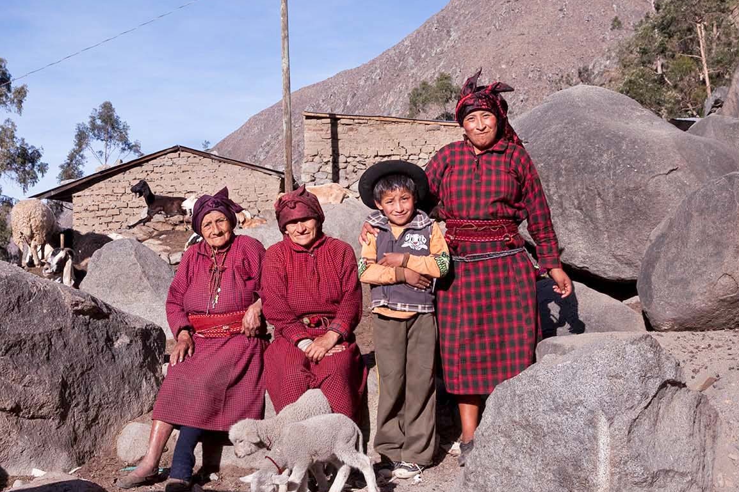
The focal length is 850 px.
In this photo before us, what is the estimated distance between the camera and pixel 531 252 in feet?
25.5

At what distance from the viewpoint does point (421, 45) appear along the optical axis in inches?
2663

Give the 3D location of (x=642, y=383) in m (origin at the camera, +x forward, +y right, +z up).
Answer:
(3.36, 1.05, -0.53)

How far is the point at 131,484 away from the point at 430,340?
183 centimetres

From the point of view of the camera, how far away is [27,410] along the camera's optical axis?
16.2ft

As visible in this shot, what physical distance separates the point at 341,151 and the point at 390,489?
39.5 feet

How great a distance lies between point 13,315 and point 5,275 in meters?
0.27

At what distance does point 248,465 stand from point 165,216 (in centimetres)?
1327

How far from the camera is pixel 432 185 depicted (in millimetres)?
4865

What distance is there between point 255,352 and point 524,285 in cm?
160

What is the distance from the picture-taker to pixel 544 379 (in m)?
3.47

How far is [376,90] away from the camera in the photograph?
214 feet

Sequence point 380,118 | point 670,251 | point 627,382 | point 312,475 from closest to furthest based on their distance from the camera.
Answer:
point 627,382, point 312,475, point 670,251, point 380,118

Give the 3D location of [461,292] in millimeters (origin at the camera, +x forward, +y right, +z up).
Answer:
(4688, 499, -249)

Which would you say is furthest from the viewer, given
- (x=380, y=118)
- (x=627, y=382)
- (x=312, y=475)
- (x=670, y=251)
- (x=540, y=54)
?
(x=540, y=54)

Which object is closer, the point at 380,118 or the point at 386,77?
the point at 380,118

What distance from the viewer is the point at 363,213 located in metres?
9.26

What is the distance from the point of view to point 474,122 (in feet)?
15.3

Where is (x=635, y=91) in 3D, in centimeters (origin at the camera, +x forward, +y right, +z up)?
(2053, 637, 372)

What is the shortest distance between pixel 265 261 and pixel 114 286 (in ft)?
13.4

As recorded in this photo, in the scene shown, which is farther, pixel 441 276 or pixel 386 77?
pixel 386 77

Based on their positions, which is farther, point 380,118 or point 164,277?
point 380,118

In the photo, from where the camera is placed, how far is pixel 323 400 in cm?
440
